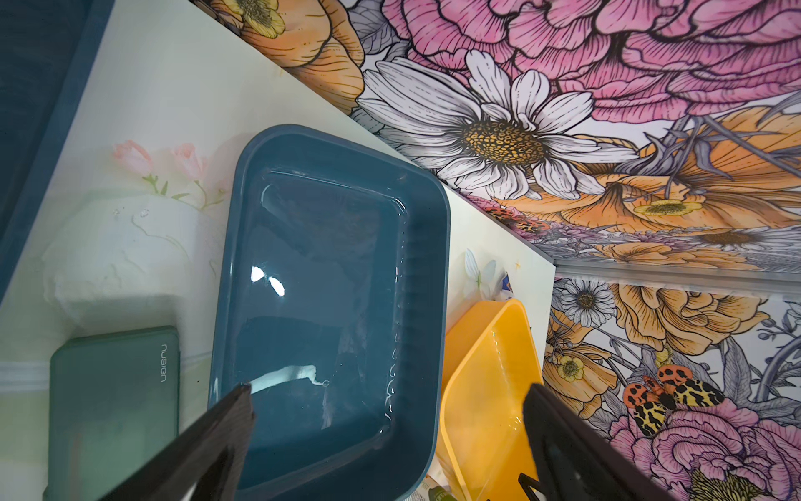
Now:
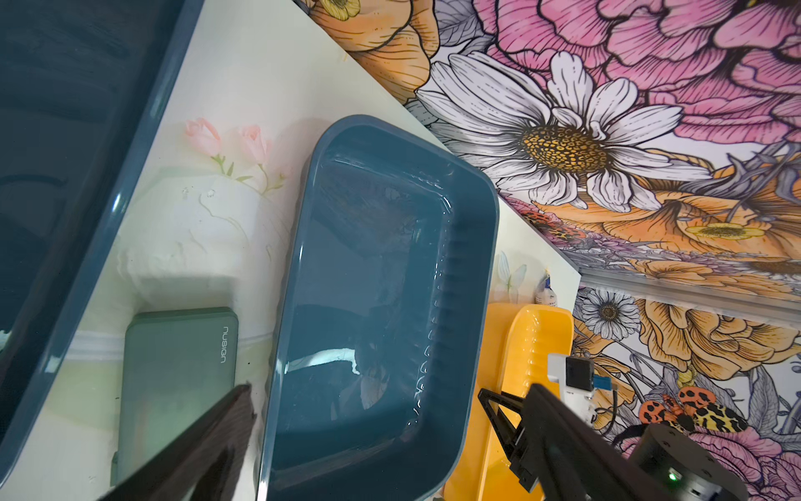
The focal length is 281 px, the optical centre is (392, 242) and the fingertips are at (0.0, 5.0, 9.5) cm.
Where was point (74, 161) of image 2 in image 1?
out of view
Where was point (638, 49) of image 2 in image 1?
[536, 41]
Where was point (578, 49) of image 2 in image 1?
[485, 46]
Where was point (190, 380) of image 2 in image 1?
[129, 403]
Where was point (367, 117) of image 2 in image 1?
[295, 126]
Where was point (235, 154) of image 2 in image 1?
[169, 173]
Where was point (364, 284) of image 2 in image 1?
[320, 292]
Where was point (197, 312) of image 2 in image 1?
[133, 332]
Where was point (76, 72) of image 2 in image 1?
out of view
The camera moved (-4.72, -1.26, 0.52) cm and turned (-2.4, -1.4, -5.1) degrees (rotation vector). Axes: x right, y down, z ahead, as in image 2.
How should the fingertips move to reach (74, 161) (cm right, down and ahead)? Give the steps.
In image 1: out of view, so can't triangulate
Depth ≈ 17.5 cm
Right of the camera ≈ -19.9 cm
Down from the camera ≈ -4.7 cm
From the fingertips = (right, down, depth) - fingertips = (-19.9, -4.7, 17.5) - (0.0, 5.0, 9.5) = (-19.9, -9.7, 8.0) cm
If I closed now, would that point be between the fingertips? no
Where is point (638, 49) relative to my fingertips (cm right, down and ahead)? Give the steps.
In image 1: (536, 41)
Lens distortion: small
Without the rotation = (536, 41) rotated by (2.4, 1.4, 5.1) degrees = (568, 34)
Disparity in x = 568 - 638 = -70 px
Pixels from centre = 568 - 392 = 176 px
Depth = (focal length × move right - pixels from centre × move ahead) / disparity = (281 × (-4.72) - 176 × 0.52) / (-70) = (-1326.32 - 91.52) / (-70) = -1417.84 / (-70) = 20.3 cm
Right of the camera ≈ 17.9 cm
Down from the camera ≈ -13.1 cm
From the fingertips = (right, down, depth) - fingertips = (17.9, -13.1, 20.3) - (0.0, 5.0, 9.5) = (17.9, -18.1, 10.8) cm
If I closed now, would that point be between the fingertips? no
